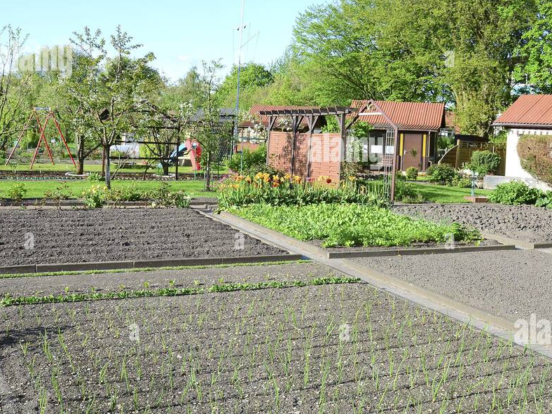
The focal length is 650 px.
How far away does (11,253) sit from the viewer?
10.8 metres

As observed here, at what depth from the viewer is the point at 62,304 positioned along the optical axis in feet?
25.5

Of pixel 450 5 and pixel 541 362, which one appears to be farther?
pixel 450 5

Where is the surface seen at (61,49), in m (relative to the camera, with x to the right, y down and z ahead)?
(-17.79, -13.24, 56.22)

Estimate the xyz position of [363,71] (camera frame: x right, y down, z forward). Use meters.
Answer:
(6.08, -9.37, 44.39)

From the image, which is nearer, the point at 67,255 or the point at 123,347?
the point at 123,347

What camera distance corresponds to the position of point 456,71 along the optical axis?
35980 millimetres

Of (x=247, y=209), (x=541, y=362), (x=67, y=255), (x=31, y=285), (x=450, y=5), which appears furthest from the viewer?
(x=450, y=5)

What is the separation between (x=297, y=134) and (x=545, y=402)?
19.0 m

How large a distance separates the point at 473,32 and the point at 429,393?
35561mm

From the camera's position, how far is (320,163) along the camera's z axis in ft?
70.8

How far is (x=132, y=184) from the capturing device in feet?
62.7

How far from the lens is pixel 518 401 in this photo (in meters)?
4.93

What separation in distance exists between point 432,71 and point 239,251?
1288 inches

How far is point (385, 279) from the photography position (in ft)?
31.3

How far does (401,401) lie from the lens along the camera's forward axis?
16.2ft

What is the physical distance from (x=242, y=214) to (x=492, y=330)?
357 inches

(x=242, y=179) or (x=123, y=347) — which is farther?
(x=242, y=179)

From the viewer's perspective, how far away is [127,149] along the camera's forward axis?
42485mm

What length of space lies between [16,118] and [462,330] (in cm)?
2445

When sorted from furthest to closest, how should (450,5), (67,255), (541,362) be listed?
(450,5) → (67,255) → (541,362)

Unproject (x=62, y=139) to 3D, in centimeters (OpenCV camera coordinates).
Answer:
(-941, -301, 2999)

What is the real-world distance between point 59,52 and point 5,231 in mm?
47041
